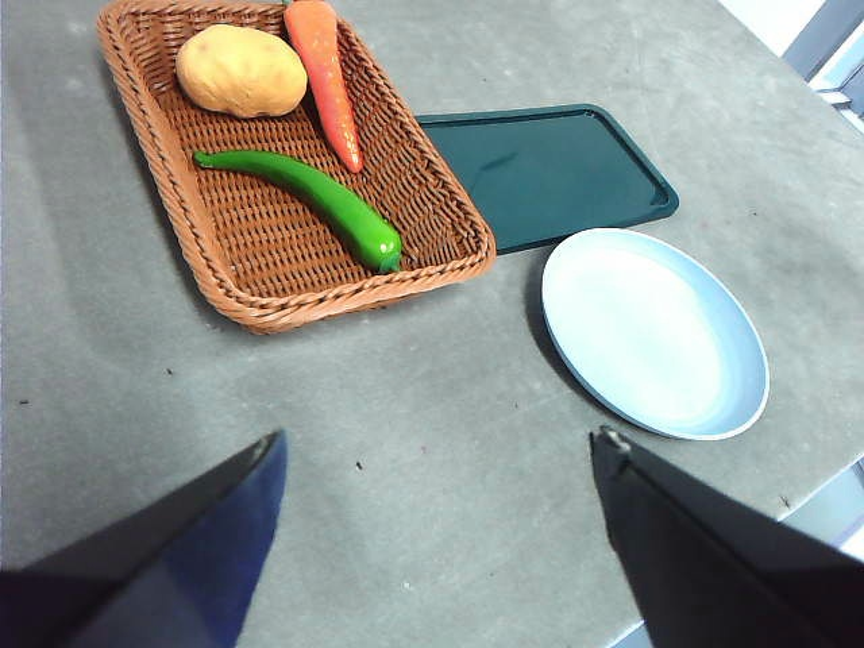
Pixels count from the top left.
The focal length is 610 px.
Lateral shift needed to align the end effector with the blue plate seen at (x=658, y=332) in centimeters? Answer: For the blue plate: 18.2 centimeters to the right.
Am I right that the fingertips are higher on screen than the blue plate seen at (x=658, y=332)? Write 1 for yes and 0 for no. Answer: 0.
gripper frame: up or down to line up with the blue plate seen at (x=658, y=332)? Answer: It's down in the gripper's frame.
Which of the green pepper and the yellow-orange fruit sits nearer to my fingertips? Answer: The answer is the green pepper.
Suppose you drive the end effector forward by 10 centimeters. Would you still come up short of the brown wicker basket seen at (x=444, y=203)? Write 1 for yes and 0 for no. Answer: 1
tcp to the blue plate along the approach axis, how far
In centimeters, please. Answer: Estimated 36.6 centimeters.
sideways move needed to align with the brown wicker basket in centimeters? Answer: Around 0.2 centimeters to the right.
